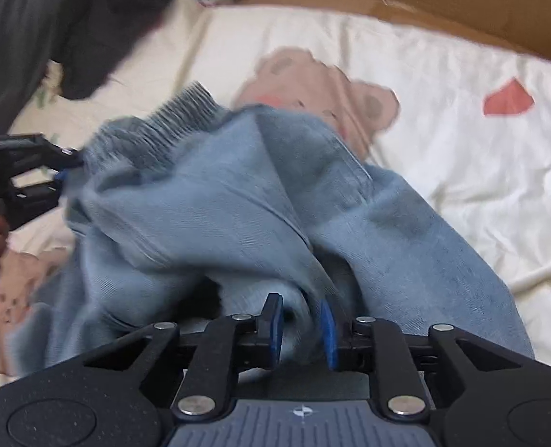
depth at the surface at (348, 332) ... 9.4 cm
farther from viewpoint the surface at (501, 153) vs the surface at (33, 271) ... the surface at (33, 271)
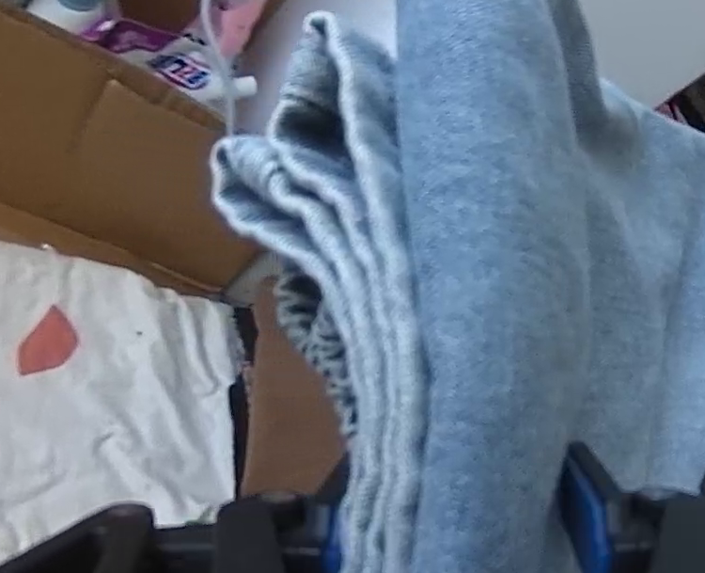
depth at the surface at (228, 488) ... 62.6 cm
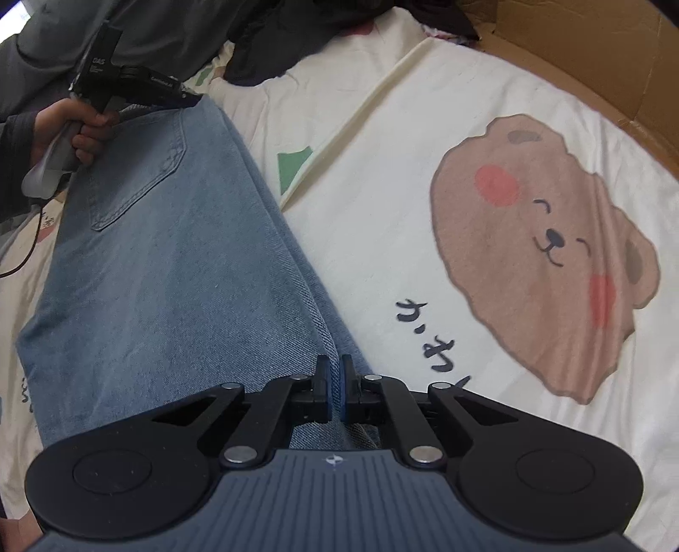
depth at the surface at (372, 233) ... 21.2 cm
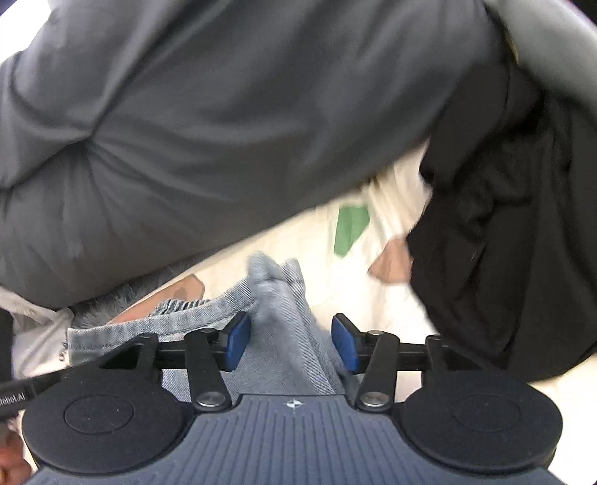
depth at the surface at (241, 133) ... 22.2 cm
